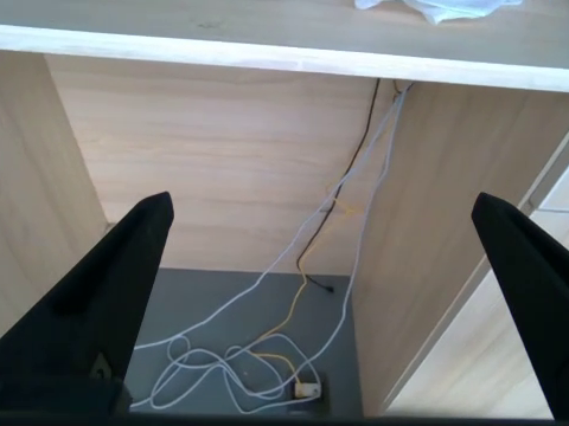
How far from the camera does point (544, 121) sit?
1.279ft

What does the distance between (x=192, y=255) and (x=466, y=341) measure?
33.78 inches

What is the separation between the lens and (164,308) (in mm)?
1206

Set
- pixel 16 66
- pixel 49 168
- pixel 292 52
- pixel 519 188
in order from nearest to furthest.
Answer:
pixel 292 52 < pixel 519 188 < pixel 16 66 < pixel 49 168

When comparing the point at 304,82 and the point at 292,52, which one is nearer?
the point at 292,52

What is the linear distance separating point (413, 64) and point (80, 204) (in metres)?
0.918

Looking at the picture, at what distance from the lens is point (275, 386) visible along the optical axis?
3.493 feet

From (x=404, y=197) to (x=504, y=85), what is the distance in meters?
0.517

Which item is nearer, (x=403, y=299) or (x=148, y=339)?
(x=403, y=299)

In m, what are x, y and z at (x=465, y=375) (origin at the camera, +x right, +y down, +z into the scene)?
(0.329, 0.296, 0.703)

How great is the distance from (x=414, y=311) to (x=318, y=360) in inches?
18.93

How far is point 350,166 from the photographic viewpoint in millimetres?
973

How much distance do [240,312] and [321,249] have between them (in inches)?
12.29

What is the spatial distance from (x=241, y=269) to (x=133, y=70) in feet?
2.233

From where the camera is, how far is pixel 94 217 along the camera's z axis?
3.469 ft

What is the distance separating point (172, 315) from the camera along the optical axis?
1.192 m

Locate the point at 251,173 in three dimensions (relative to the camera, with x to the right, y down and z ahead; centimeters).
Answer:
(-7.7, -9.7, 100.3)

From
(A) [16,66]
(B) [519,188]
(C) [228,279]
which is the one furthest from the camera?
(C) [228,279]

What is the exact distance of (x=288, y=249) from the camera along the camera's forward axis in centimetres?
120.5

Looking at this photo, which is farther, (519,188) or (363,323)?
(363,323)

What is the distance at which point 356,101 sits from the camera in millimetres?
848

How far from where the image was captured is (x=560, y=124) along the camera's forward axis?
366mm

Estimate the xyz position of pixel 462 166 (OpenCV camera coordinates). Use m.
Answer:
(0.258, -0.067, 0.564)
